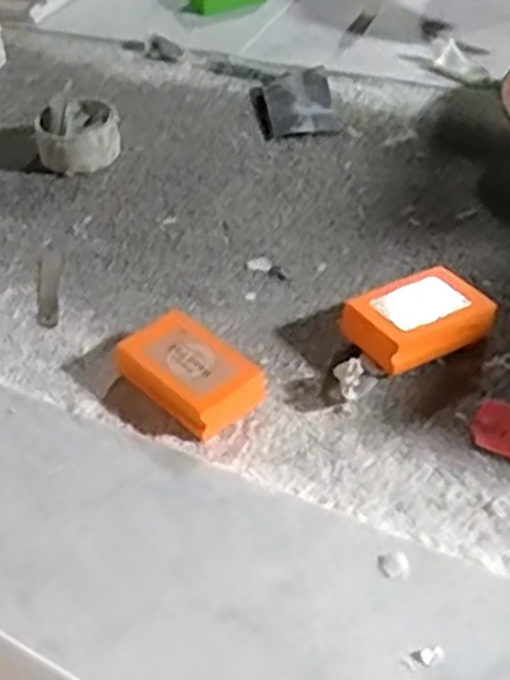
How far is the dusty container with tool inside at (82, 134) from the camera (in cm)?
83.2
